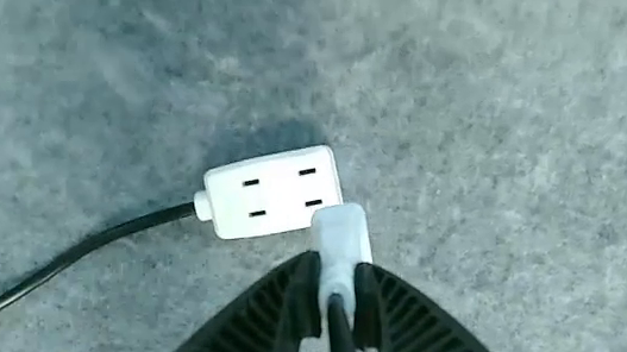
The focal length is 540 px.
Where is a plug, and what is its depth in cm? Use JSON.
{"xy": [269, 194], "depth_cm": 20.3}
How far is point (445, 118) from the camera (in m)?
0.215
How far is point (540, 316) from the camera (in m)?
0.221
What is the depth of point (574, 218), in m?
0.217
